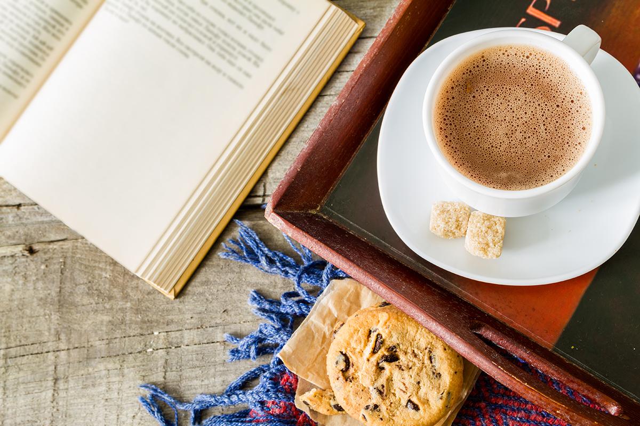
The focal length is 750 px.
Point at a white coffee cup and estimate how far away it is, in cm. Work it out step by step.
Pixel: (549, 191)
Opposite edges: (482, 211), (580, 25)
Apparent size = √((580 - 482)² + (211 - 25)²) = 210 px
Real size ≈ 9.5 cm
Distance from the camera = focal length × real size / apparent size = 750 × 9.5 / 210 = 33.9 cm
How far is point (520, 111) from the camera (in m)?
0.357
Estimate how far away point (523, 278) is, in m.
0.366
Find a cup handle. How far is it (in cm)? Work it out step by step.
Pixel: (583, 42)
Opposite edges: (572, 30), (596, 54)
Apparent size = √((596 - 572)² + (54 - 30)²) = 34 px
Real size ≈ 1.5 cm
Distance from the camera = focal length × real size / apparent size = 750 × 1.5 / 34 = 33.1 cm
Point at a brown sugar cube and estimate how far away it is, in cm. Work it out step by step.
Pixel: (485, 235)
Opposite edges: (484, 213), (485, 258)
Apparent size = √((485 - 484)² + (258 - 213)²) = 45 px
Real size ≈ 2.2 cm
Distance from the camera = focal length × real size / apparent size = 750 × 2.2 / 45 = 36.7 cm
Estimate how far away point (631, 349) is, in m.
0.390
